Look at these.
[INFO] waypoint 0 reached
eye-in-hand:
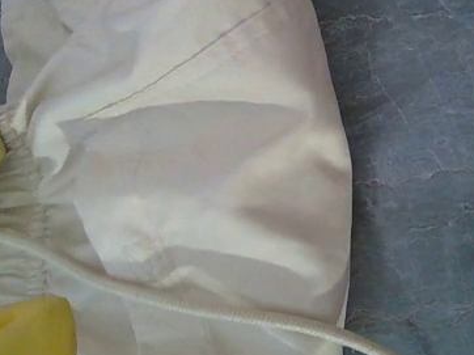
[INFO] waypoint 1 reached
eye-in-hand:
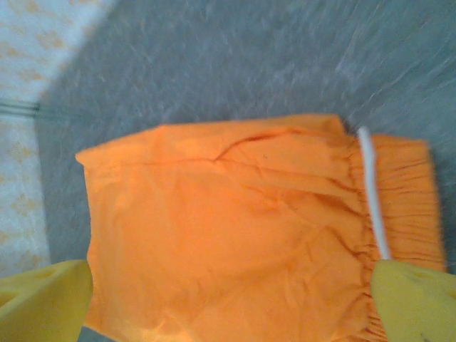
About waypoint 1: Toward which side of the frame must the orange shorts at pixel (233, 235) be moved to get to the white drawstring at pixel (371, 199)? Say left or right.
Right.
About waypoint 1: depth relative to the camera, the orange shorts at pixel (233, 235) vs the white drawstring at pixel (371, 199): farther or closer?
Farther.
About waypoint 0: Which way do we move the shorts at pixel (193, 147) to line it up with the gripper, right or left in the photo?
Right.
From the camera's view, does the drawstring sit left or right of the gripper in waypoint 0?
Left.
